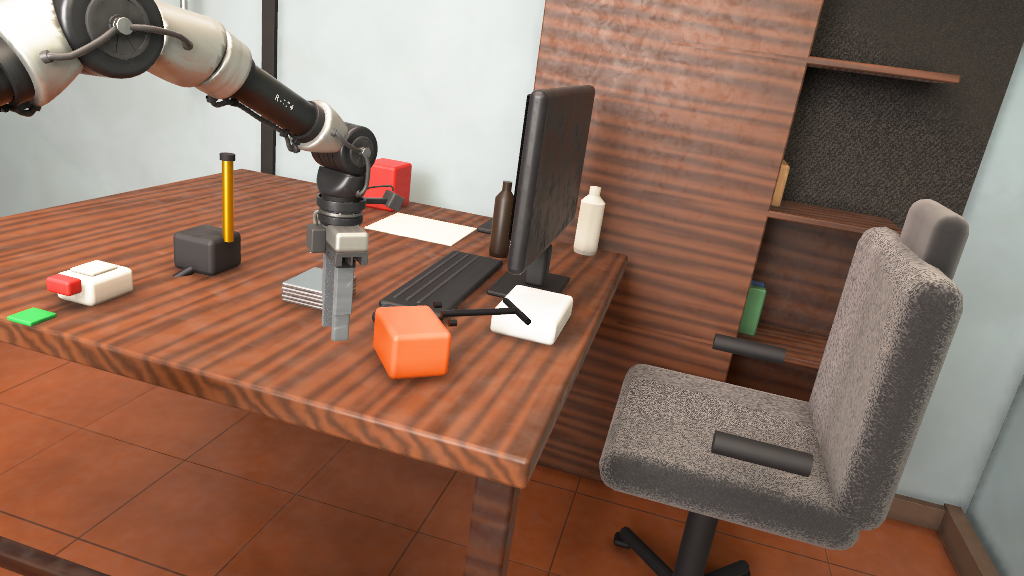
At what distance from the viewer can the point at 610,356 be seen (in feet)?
6.932

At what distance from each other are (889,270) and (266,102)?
43.92 inches

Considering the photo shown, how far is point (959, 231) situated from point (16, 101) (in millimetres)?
1360

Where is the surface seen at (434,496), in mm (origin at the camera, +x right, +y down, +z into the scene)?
(-233, 627, 2071)

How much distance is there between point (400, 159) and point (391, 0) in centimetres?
51.5

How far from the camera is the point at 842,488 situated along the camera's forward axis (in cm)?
128.2

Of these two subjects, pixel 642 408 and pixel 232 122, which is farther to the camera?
pixel 232 122

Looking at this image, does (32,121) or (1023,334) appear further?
(32,121)

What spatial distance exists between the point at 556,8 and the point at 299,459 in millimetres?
1543

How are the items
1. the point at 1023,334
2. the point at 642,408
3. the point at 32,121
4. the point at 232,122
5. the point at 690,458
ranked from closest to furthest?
the point at 690,458, the point at 642,408, the point at 1023,334, the point at 232,122, the point at 32,121

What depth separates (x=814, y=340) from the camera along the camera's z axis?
2.115 metres

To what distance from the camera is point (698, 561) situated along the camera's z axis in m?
1.619

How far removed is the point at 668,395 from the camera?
1633 mm

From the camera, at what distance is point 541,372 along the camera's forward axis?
120.6 centimetres

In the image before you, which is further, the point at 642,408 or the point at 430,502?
the point at 430,502

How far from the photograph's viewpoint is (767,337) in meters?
2.087

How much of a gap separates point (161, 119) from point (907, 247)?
8.303ft

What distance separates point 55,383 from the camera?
2.386m

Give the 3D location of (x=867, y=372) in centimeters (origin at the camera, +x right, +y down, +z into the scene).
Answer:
(65.8, 15.6, 127.4)

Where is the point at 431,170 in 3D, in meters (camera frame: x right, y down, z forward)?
(-0.279, -0.407, 2.386)

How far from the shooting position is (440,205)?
2414mm

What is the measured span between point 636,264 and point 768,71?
0.619 metres

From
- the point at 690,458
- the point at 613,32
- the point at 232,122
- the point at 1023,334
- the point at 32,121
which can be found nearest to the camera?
the point at 690,458
